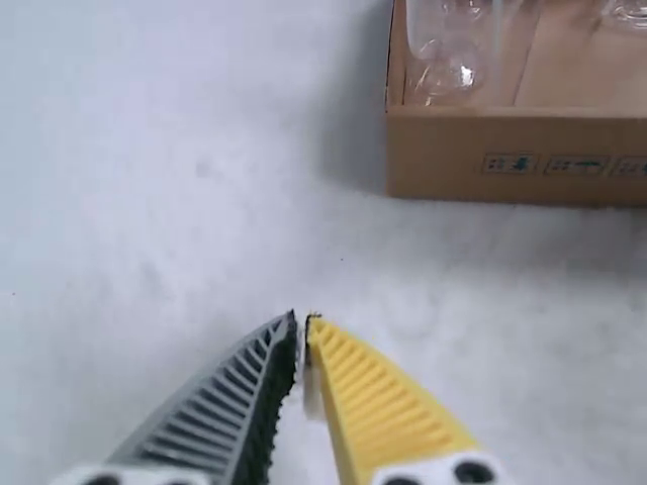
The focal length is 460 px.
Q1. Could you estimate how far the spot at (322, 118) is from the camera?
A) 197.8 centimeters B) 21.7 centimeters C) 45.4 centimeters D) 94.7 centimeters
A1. B)

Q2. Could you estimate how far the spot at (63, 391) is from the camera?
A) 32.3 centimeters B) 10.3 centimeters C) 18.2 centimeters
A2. C)

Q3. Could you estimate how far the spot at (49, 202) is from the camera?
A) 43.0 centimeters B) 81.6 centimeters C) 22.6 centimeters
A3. C)

